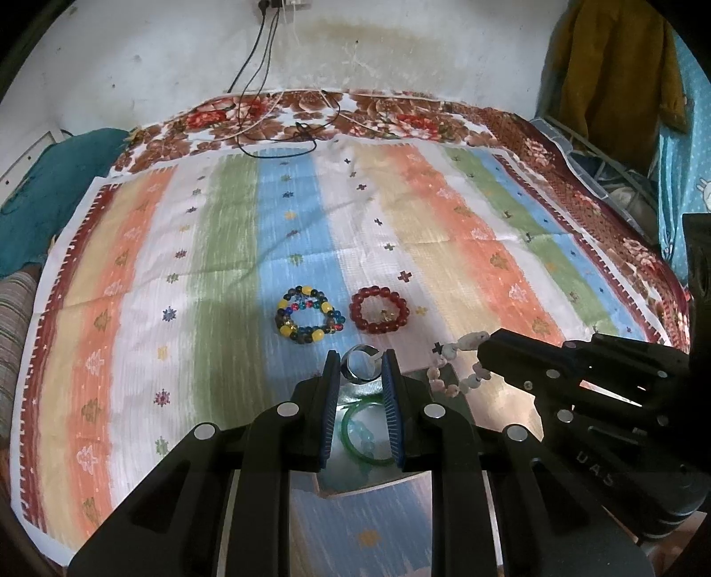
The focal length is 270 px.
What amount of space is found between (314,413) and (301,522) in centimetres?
20.2

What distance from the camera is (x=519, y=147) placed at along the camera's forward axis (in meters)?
0.811

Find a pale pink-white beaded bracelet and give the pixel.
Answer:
(458, 364)

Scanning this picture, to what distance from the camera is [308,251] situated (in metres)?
0.386

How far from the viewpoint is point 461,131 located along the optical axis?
769 millimetres

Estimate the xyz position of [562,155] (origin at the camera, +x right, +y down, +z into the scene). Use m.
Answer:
(0.863, -0.588, 0.816)

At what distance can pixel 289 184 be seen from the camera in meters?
0.492

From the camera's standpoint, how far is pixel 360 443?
9.45 inches

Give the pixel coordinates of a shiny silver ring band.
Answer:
(362, 365)

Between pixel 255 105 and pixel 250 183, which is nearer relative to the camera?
pixel 250 183

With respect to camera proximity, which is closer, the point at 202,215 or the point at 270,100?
the point at 202,215

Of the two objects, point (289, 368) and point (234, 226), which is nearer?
point (289, 368)

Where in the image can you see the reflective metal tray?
(406, 472)

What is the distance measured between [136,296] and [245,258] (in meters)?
0.182

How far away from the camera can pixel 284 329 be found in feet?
1.007

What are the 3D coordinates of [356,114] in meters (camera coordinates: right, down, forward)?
(-0.013, -0.551, 0.717)

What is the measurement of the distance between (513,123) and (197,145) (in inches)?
45.31

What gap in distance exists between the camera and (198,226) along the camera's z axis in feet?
1.304

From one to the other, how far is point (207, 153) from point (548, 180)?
1077 mm

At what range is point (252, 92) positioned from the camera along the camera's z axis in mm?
680
